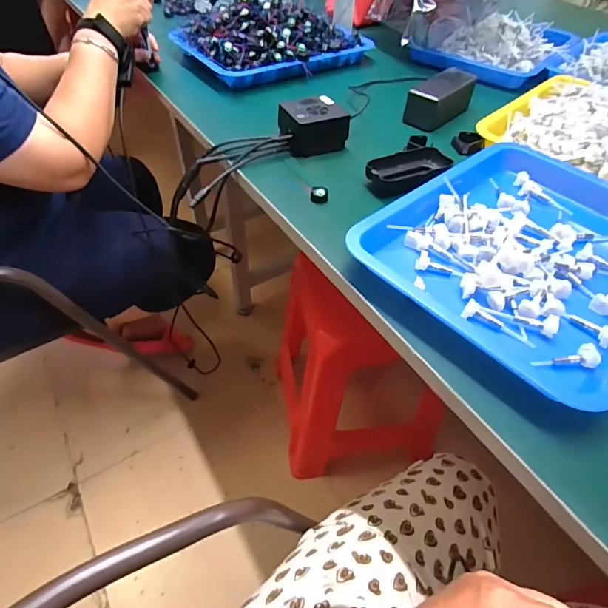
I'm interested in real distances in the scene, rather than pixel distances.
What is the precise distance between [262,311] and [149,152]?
661mm

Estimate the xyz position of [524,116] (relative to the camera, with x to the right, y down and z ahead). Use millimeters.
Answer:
(327, -278, 620)

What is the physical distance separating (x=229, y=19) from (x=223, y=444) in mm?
930

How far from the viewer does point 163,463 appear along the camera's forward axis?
1.008m

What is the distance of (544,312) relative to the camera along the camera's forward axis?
38.1 centimetres

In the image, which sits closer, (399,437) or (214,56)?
(214,56)

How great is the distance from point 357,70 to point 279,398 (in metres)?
0.750

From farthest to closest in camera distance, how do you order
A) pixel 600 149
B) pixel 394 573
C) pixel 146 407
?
pixel 146 407
pixel 600 149
pixel 394 573

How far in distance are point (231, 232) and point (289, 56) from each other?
510 millimetres

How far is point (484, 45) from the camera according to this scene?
778 mm

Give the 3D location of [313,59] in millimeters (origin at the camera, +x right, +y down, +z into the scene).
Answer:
(16, -429, 735)

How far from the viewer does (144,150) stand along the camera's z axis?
1413mm

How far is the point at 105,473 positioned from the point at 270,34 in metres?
1.001

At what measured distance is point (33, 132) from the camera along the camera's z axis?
0.548 metres

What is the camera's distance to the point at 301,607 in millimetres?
397

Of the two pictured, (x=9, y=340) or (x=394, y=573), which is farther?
(x=9, y=340)

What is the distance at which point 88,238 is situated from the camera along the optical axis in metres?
0.737

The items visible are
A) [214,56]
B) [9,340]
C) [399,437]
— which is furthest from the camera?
[399,437]

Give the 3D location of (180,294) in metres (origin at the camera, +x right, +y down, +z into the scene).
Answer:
(-0.267, -0.020, 0.904)

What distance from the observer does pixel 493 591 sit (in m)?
0.227

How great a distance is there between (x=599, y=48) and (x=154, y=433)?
126.5 cm

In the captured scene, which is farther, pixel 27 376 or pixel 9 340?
pixel 27 376

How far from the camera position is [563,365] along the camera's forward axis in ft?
1.149
